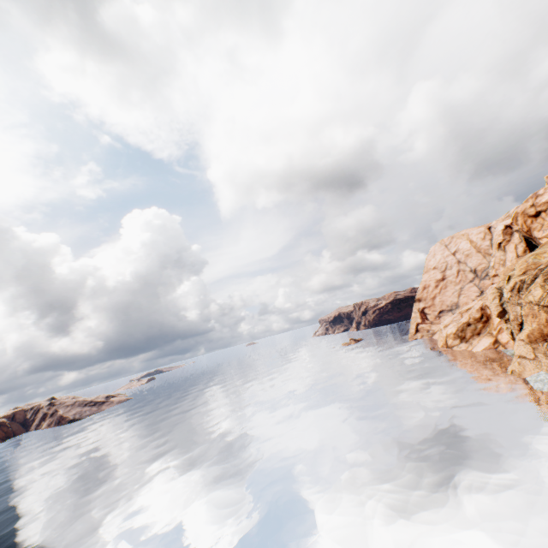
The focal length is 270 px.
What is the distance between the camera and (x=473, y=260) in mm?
78125

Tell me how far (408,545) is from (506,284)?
1589 inches

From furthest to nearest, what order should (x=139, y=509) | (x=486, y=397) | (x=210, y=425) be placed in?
1. (x=210, y=425)
2. (x=486, y=397)
3. (x=139, y=509)

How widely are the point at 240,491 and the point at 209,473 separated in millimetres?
7385

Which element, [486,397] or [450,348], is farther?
[450,348]

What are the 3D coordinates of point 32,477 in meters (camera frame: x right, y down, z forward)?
(-44.17, 37.13, 50.03)

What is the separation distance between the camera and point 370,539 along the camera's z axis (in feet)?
57.5

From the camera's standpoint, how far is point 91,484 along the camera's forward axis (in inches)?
1544

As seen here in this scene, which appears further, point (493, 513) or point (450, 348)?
point (450, 348)

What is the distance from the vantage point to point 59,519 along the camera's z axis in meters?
31.5

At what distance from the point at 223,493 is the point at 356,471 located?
13494 mm

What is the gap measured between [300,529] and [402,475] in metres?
9.38

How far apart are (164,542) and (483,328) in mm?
61303

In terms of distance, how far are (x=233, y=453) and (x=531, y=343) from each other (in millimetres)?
41695

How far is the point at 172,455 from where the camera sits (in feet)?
136

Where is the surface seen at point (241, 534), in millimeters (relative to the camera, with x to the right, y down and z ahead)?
(-2540, 20087, 21109)

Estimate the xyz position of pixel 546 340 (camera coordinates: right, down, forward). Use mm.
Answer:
(34432, 8378, 34594)

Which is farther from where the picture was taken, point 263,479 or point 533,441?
point 263,479

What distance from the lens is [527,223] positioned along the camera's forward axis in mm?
52750

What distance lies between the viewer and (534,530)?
50.0 feet

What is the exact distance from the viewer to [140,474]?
124ft

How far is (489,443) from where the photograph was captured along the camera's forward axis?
23.8 meters

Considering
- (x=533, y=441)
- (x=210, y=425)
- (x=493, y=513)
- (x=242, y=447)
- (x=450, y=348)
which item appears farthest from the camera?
(x=450, y=348)
